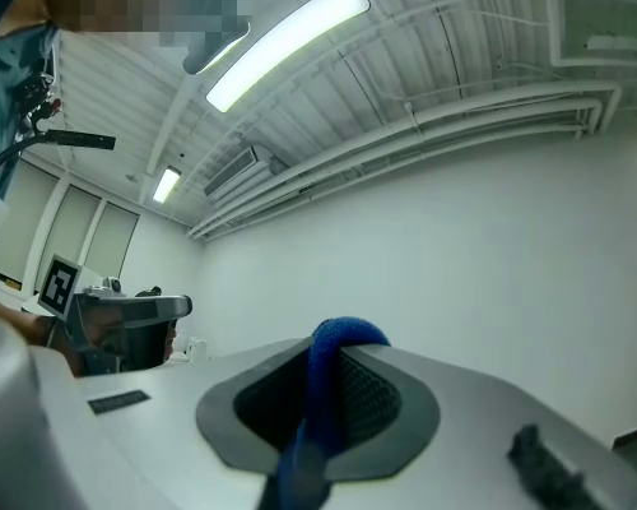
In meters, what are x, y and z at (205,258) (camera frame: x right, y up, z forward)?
(-2.196, -0.079, 3.446)

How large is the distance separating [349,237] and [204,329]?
2.810 metres

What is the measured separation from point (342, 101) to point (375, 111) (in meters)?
0.302

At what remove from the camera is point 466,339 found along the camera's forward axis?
866mm

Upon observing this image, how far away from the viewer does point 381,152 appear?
137.2cm

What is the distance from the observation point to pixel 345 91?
1216 mm

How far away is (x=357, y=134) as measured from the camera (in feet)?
5.253

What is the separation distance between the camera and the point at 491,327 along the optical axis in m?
0.800

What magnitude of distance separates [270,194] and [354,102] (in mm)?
1285

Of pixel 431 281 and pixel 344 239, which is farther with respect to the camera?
pixel 344 239

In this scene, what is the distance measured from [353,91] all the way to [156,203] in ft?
10.892

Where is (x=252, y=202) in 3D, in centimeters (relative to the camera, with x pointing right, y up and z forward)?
(-80.6, 64.4, 223.3)

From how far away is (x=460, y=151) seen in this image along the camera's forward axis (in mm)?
1099

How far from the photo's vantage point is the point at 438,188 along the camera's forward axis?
1.163 m

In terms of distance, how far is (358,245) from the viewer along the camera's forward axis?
147.1 cm

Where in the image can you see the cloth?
[307, 426]

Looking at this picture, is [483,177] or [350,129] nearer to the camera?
[483,177]

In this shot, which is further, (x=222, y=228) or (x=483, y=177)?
(x=222, y=228)
